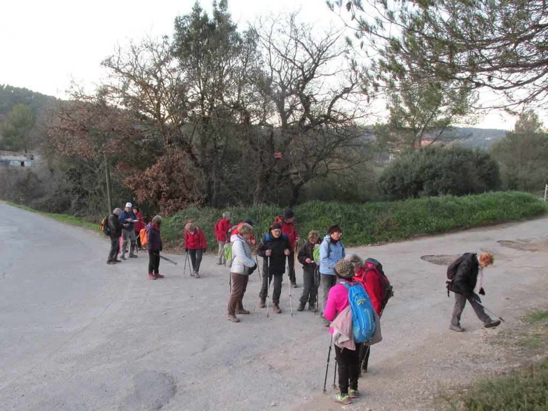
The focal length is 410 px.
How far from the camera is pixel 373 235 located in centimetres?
1461

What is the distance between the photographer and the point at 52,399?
15.2ft

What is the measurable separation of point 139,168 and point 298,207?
845 cm

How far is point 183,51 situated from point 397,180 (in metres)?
12.3

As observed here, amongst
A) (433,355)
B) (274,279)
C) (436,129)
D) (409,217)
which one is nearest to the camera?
(433,355)

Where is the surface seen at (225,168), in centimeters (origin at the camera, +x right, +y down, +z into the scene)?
(-223, -171, 1884)

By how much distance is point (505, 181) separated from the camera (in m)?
31.2

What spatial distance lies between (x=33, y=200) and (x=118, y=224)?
106 ft

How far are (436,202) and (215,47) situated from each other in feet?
37.0

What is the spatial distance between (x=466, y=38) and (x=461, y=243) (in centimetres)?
822

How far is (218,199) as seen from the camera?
1894cm

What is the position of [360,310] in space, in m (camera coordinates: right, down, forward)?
(0.90, 1.09, 4.27)

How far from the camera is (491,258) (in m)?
6.21

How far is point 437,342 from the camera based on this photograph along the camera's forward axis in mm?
6094

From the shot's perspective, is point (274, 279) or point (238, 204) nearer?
point (274, 279)

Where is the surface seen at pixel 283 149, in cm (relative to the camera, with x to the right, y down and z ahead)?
(40, -228, 1670)

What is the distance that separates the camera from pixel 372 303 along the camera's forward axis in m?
4.95

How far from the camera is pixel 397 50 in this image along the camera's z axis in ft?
26.6

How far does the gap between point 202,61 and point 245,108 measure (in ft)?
10.3

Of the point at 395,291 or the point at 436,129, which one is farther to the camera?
the point at 436,129

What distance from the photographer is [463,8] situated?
7.38 metres

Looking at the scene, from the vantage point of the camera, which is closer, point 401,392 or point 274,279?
point 401,392

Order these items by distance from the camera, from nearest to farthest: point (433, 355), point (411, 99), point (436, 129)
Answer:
point (433, 355) < point (411, 99) < point (436, 129)
